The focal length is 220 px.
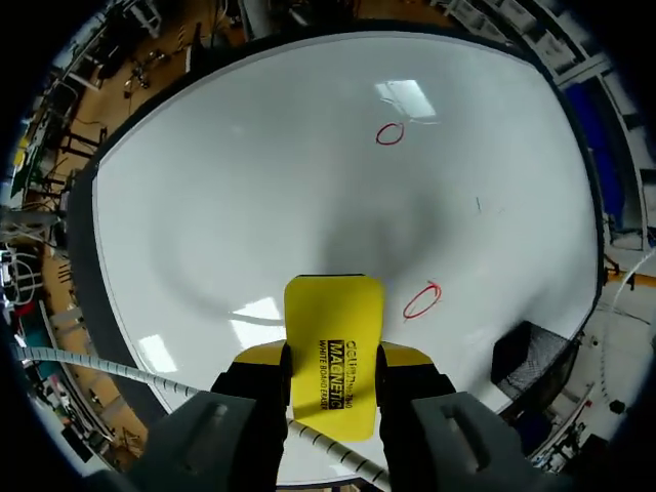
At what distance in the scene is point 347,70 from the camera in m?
0.163

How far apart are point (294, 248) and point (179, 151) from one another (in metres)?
0.159

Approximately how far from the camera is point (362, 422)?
0.086m

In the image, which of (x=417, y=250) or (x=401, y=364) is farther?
(x=417, y=250)

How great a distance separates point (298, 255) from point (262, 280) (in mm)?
37

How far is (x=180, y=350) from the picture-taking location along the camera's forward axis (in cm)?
17.1

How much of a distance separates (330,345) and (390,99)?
212mm

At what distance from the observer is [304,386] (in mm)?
88

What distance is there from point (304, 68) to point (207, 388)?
360 millimetres

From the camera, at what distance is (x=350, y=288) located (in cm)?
9.4

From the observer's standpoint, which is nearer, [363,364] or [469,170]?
[363,364]

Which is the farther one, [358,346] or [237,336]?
[237,336]

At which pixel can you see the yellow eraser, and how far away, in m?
(332, 354), 0.090 m

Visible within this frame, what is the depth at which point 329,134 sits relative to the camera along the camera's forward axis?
167 millimetres

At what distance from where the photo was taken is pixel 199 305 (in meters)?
0.170

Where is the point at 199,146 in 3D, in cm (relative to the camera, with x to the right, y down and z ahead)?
(-13.0, -10.2, 16.2)

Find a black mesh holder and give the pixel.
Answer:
(528, 360)

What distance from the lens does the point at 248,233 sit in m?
0.169

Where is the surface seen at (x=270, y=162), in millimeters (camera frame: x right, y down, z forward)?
(-54, -75, 167)
